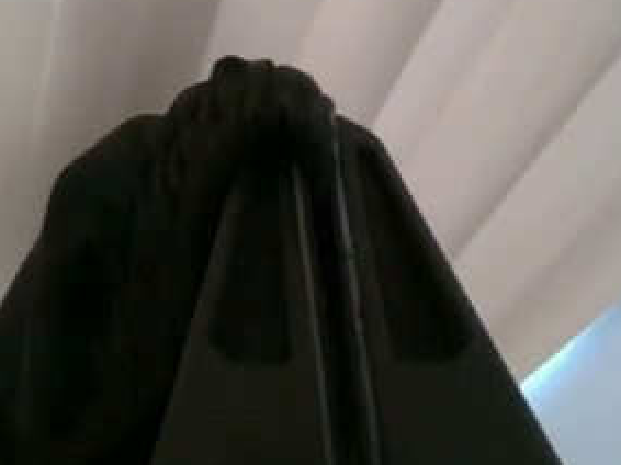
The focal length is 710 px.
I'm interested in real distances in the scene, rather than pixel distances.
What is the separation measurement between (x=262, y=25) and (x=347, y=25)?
76 millimetres

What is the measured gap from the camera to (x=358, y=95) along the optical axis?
0.688 m

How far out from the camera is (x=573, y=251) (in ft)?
2.907

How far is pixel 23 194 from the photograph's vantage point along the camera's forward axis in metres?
0.786

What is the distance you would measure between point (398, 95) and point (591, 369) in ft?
1.739

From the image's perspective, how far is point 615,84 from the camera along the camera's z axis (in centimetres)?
68.2

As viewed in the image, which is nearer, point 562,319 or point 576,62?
point 576,62

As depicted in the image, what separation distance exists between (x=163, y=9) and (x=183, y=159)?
1.795 ft

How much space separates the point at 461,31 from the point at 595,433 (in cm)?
60.0

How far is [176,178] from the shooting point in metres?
0.116

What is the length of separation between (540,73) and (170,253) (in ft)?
2.033

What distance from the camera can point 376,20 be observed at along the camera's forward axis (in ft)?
2.048

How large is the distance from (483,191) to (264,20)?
323 mm

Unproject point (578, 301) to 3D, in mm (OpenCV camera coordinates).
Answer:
(342, 87, 956)

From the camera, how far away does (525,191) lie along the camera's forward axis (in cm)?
79.5

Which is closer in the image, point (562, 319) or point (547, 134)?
point (547, 134)

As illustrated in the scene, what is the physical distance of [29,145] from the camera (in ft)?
2.399

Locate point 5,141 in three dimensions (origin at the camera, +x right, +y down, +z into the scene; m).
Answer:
(-0.329, -0.097, 0.741)

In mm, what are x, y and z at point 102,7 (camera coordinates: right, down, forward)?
(-189, -204, 621)

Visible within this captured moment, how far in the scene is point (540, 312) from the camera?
985mm
